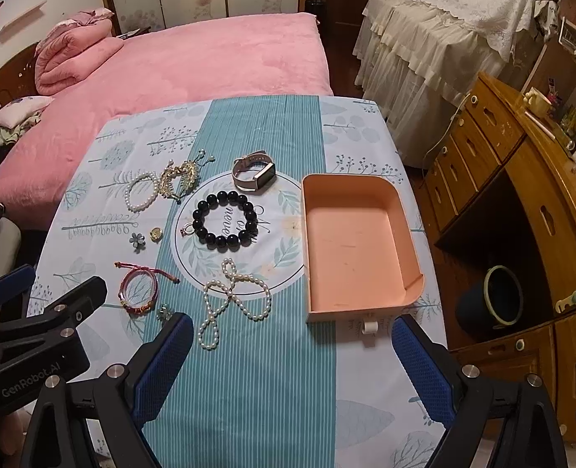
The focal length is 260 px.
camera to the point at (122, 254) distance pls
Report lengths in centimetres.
31.7
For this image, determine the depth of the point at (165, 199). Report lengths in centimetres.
36.3
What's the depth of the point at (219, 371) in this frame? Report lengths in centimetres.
24.8
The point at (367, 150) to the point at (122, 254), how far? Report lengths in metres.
0.427
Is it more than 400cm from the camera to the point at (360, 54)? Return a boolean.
false
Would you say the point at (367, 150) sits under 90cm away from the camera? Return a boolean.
true
